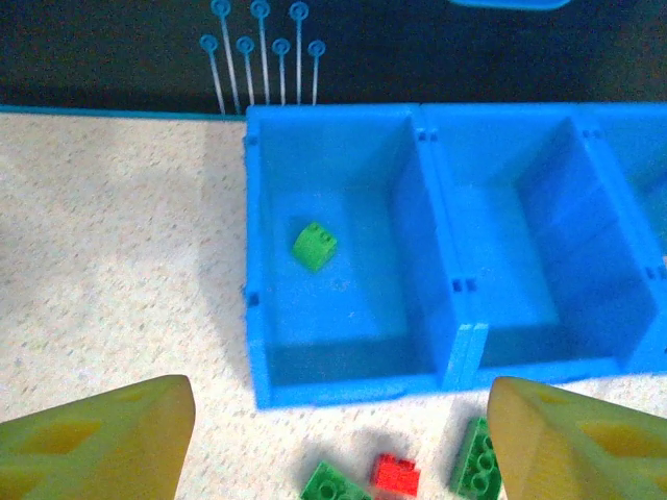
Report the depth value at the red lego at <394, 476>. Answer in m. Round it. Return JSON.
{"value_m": 0.30}

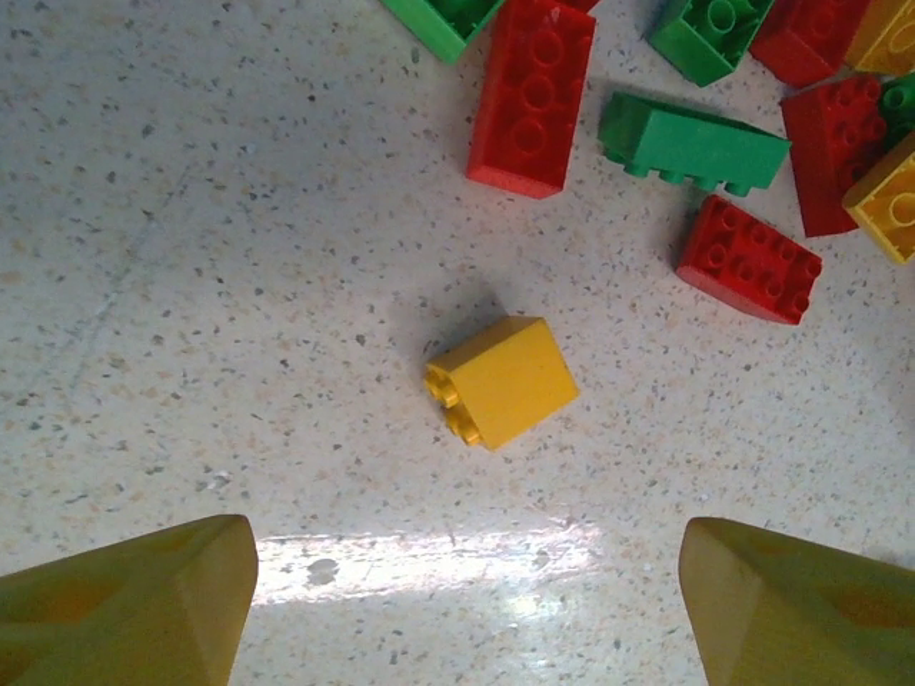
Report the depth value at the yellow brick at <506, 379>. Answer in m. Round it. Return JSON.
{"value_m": 0.19}

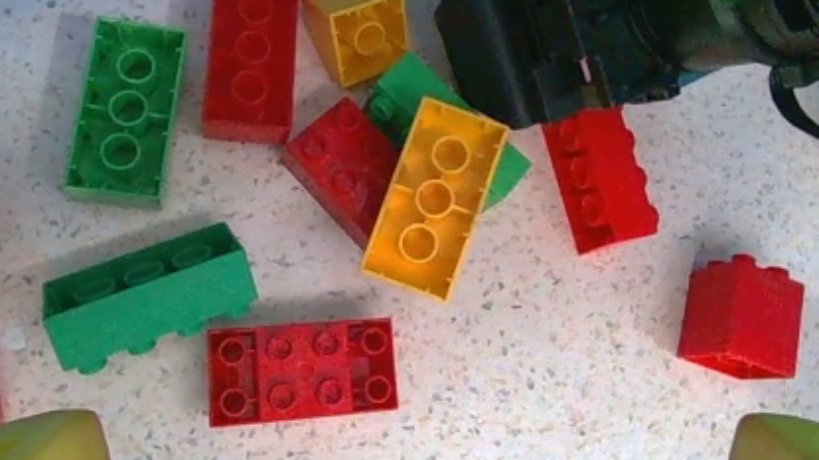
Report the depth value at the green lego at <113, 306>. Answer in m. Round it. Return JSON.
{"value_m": 0.24}

